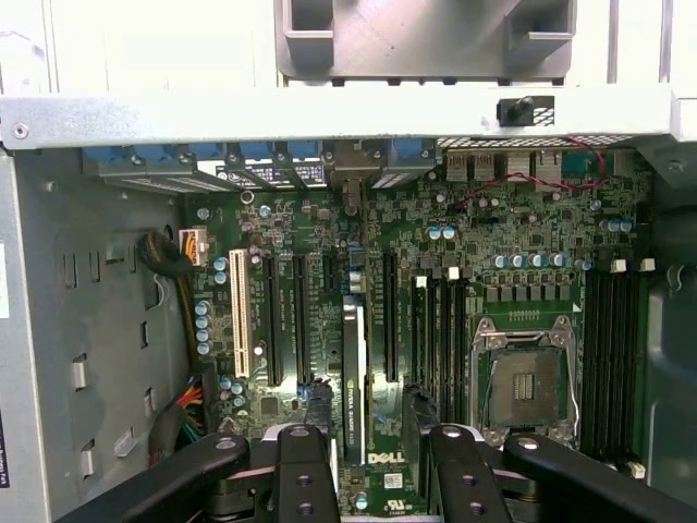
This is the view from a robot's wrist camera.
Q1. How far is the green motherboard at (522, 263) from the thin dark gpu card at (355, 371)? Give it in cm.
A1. 15 cm.

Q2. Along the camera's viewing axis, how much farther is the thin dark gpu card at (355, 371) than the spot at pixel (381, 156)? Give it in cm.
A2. 5 cm.

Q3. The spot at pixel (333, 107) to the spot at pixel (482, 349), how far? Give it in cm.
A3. 22 cm.

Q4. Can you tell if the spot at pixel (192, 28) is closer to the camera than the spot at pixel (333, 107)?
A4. No.

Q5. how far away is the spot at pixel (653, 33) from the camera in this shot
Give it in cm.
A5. 31 cm.

